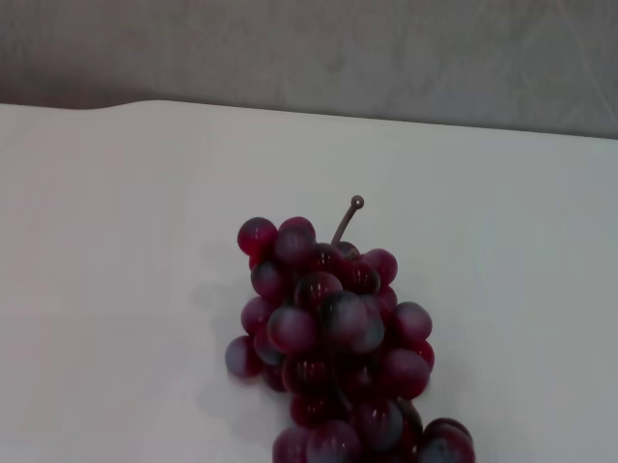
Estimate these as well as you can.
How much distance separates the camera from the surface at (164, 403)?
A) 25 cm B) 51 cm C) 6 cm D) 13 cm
A

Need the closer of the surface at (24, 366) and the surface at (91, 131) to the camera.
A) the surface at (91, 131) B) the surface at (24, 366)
B

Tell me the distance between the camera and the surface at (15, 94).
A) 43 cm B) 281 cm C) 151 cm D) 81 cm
A

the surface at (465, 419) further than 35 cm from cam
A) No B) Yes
A

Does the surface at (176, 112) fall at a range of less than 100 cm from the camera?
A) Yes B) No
A

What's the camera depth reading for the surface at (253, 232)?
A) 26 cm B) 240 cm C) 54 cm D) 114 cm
A

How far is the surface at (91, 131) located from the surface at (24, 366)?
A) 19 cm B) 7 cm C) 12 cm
A

